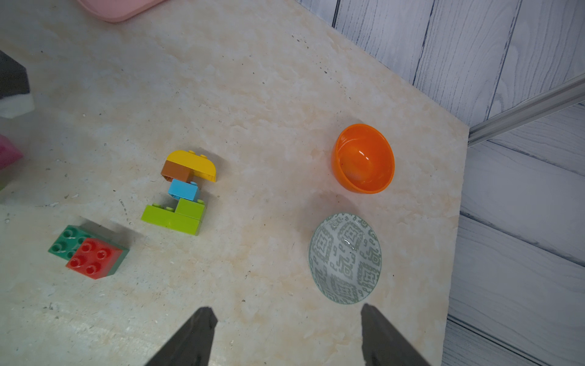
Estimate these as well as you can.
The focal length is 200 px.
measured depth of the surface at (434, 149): 17.8 in
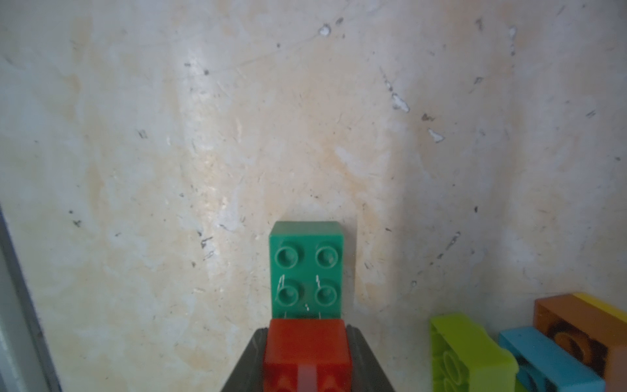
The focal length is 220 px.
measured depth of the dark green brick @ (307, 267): 3.5 in
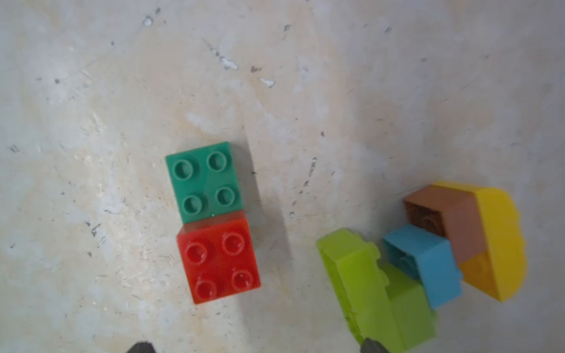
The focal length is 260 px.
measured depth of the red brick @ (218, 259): 4.4 in
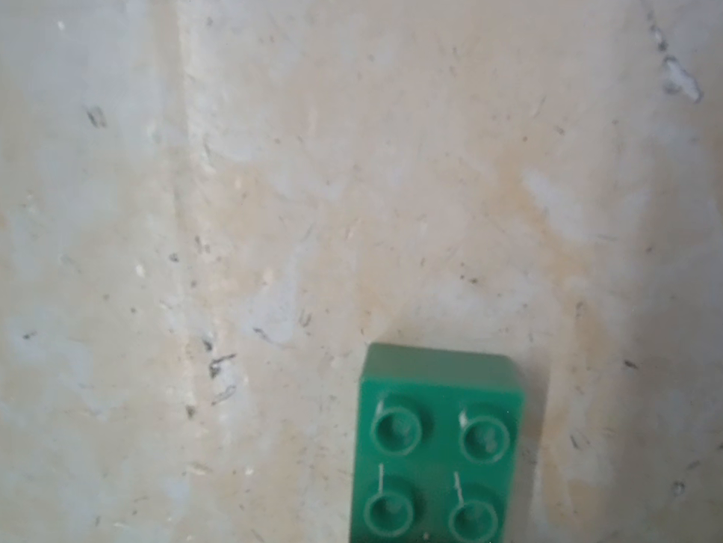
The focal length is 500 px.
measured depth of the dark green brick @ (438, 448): 3.6 in
